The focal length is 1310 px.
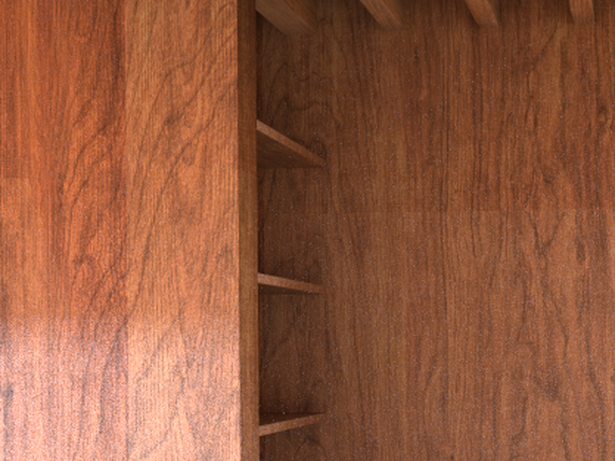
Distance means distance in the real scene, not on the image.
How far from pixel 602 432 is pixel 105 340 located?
4.76 ft

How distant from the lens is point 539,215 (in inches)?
150

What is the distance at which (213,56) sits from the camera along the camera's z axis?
319 cm

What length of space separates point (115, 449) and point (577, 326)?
138cm

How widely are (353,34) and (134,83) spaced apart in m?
0.96

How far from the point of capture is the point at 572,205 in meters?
3.78

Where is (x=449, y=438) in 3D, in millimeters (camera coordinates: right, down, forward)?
(413, 611, 3806)

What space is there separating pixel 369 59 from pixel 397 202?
0.43m

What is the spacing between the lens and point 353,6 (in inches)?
157

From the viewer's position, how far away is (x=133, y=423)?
3163mm

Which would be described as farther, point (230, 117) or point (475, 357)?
point (475, 357)

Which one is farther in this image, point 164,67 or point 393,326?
point 393,326

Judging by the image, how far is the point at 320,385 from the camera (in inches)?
154

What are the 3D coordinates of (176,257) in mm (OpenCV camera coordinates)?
(-306, 66, 3171)

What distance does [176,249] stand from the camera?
317 centimetres

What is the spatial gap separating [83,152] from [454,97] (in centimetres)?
118

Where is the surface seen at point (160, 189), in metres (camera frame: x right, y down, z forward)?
(-0.34, -0.09, 3.20)

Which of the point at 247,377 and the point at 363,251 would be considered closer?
the point at 247,377

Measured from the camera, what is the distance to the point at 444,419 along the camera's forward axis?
150 inches

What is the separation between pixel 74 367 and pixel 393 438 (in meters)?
1.06

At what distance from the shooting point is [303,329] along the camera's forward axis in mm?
3946
